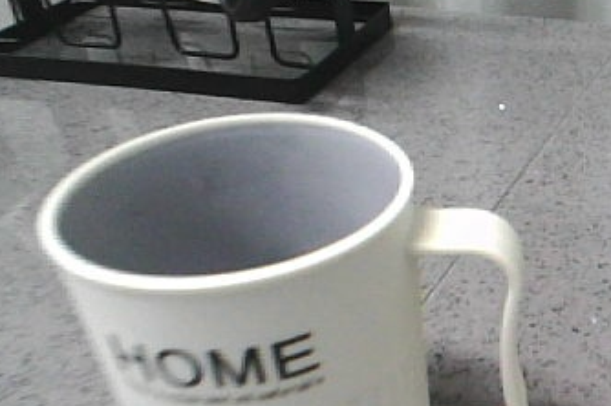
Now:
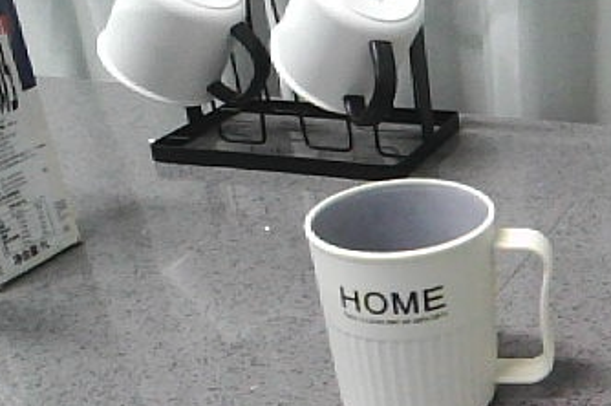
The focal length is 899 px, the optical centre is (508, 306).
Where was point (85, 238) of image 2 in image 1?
out of view
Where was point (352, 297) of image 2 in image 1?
[133, 356]
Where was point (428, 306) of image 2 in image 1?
[286, 370]
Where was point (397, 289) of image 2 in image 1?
[220, 345]
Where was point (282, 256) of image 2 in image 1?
hidden
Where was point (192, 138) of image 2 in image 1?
[25, 41]
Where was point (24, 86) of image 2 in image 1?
out of view
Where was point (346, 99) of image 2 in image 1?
out of view
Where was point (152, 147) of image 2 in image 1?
out of view
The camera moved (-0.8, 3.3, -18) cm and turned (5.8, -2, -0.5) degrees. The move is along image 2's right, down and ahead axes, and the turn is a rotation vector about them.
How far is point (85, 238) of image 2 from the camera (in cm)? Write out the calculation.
Same point in image 1: out of view, so can't triangulate
Depth ~ 60.8 cm
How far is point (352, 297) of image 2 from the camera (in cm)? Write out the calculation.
Same point in image 1: (133, 356)
Lens distortion: small
Without the rotation = (133, 356) rotated by (-5.8, 2, 0.5) degrees = (165, 444)
Disparity in x = 165 - 352 = -187 px
Pixels from centre = 165 - 508 = -343 px
Depth = (focal length * move right - pixels from centre * move ahead) / disparity = (899 * (-0.8) - (-343) * (-18)) / (-187) = (-719.2 - 6174) / (-187) = -6893.2 / (-187) = 36.9 cm
